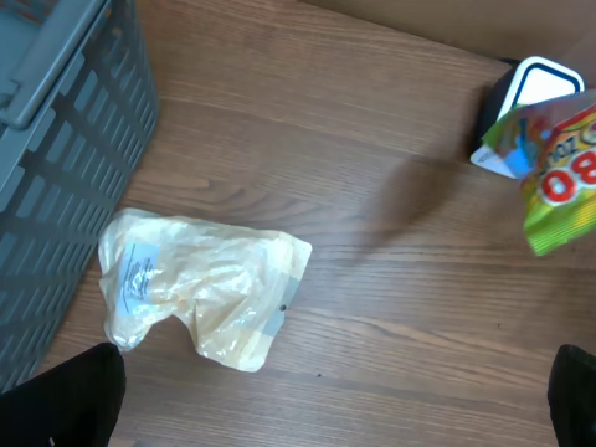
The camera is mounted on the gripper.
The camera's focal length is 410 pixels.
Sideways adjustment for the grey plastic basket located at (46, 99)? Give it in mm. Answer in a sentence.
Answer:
The sideways correction needed to align the end effector with the grey plastic basket located at (46, 99) is 136 millimeters left.
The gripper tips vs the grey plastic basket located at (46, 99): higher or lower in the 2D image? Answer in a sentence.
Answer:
The gripper tips are lower in the 2D image.
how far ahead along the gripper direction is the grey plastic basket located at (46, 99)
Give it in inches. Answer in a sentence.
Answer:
The along-axis distance from the fingertips to the grey plastic basket located at (46, 99) works out to 5.0 inches.
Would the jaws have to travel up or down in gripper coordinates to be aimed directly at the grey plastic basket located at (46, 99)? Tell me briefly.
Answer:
Go up.
